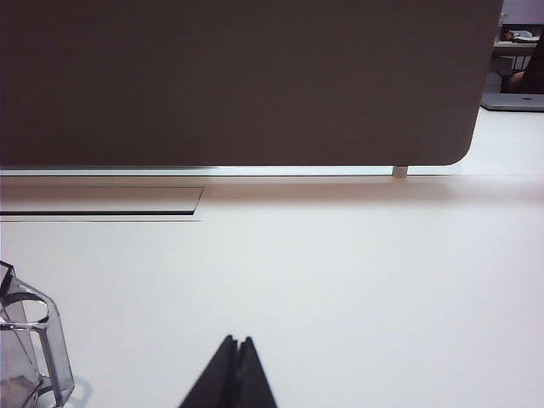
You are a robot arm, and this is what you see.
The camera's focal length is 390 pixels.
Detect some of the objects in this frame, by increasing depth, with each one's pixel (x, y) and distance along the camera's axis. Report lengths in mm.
- clear glass mug: [34, 362], 253 mm
- dark brown desk divider: [95, 82], 566 mm
- gray laptop: [490, 101], 1146 mm

